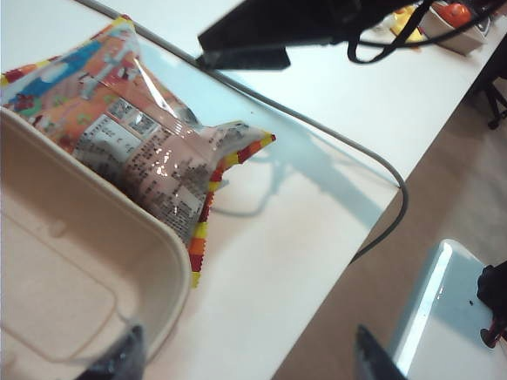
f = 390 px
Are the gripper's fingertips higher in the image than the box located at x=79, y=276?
no
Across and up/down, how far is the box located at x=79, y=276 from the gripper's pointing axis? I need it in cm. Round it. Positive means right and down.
[-12, 9]
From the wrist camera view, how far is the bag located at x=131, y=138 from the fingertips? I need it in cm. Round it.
18
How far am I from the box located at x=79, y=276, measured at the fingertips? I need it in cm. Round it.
20
